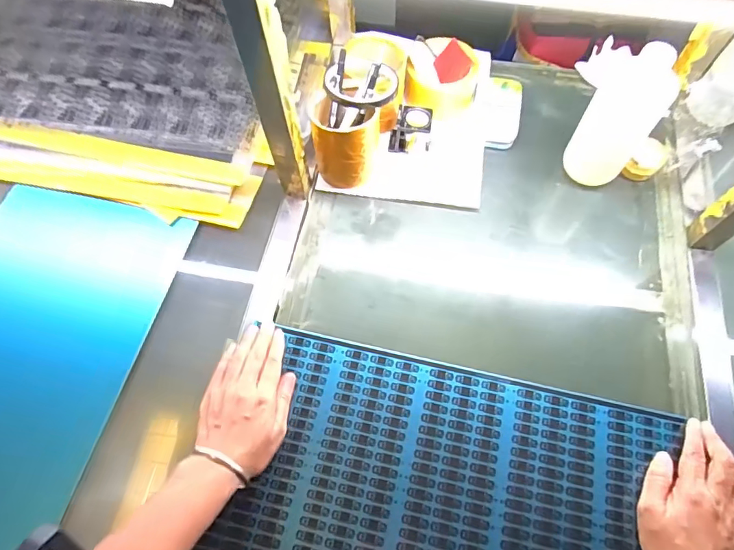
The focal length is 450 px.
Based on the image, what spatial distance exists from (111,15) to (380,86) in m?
0.500

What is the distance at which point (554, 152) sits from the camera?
24.00 inches

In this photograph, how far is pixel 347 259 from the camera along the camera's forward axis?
1.803ft

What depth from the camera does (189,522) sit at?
345 millimetres

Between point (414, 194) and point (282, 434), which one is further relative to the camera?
point (414, 194)

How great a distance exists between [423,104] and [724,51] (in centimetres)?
39.4

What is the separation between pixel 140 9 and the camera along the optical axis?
740mm

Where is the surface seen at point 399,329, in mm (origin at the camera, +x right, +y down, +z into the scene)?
(38, 64, 513)

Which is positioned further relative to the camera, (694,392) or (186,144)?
(186,144)

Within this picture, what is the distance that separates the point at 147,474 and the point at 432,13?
168.3 cm

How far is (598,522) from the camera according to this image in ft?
1.348

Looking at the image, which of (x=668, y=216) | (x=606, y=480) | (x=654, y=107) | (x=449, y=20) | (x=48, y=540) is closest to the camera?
(x=48, y=540)

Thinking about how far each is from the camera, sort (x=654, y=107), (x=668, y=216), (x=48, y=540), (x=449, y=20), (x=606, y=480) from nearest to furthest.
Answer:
(x=48, y=540) → (x=606, y=480) → (x=654, y=107) → (x=668, y=216) → (x=449, y=20)

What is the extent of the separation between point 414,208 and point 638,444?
1.185 feet

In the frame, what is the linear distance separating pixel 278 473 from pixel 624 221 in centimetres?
51.1

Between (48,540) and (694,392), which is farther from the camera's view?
(694,392)

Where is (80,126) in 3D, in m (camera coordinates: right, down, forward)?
(-0.391, -0.203, 0.630)

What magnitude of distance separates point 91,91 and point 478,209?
57.1 centimetres

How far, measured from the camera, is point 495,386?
469 millimetres

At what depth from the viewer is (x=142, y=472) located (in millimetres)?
474

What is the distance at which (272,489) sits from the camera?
430mm

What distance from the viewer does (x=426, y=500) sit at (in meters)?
0.423

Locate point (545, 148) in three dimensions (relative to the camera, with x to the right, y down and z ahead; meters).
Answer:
(0.245, -0.173, 0.612)
